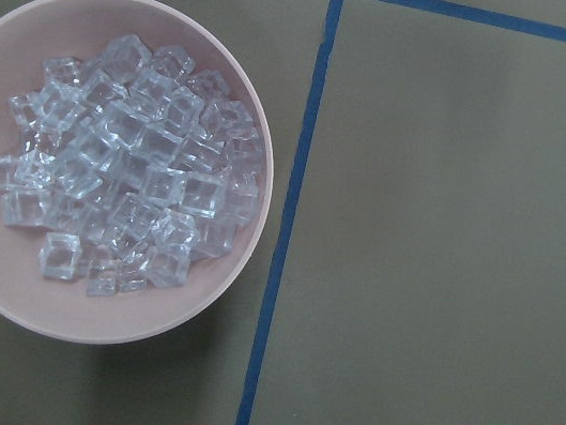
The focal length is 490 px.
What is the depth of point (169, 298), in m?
0.321
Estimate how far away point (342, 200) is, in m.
0.379
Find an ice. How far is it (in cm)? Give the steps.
Location: (60, 253)
Edge pixels: (56, 277), (63, 234)
Size in the image = √((63 − 56)² + (277 − 234)²) = 44 px
Physical size ≈ 2.9 cm
Distance from the camera = focal length × physical size / size in the image = 490 × 2.9 / 44 = 32.3 cm
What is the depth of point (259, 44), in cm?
37.5
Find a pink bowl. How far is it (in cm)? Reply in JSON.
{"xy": [73, 23], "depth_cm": 30.3}
